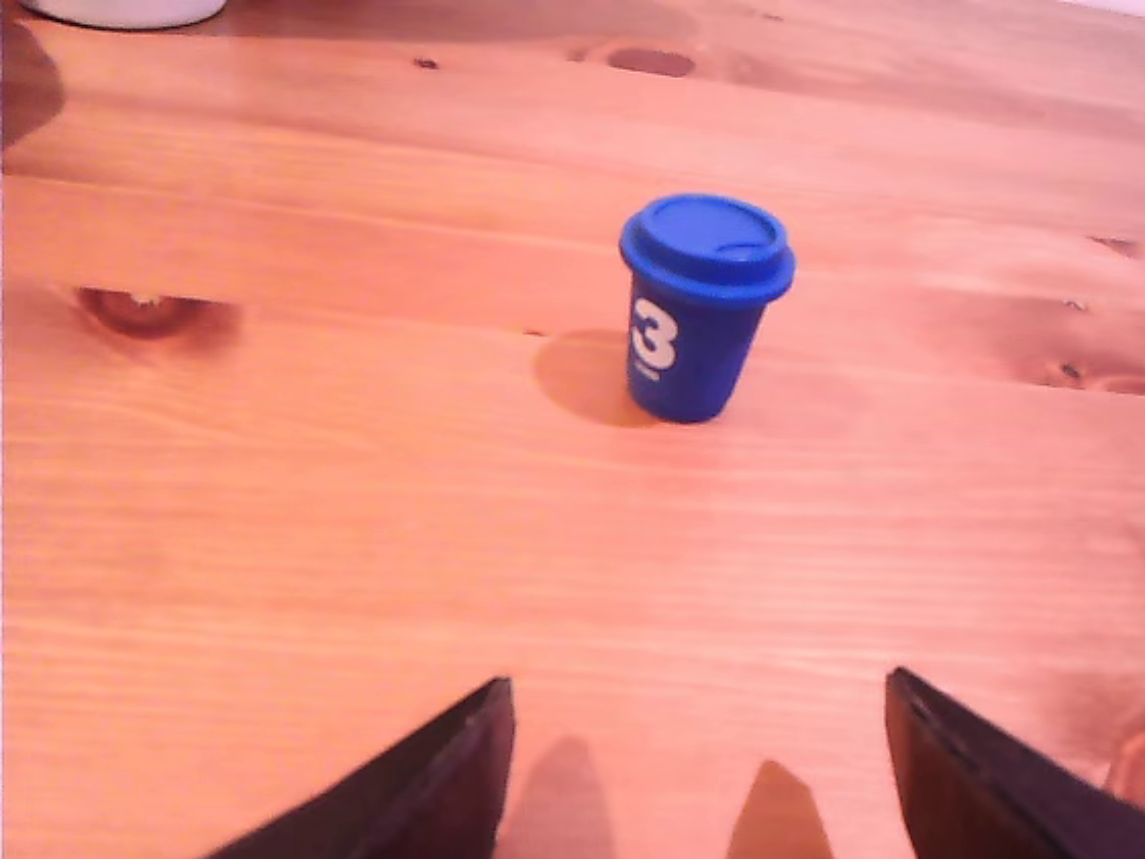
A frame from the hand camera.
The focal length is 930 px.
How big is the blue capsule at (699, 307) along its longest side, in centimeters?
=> 4.7 cm.
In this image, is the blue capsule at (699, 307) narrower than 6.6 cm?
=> Yes.
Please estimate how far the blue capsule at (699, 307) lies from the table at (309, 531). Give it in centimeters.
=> 8.4 cm.
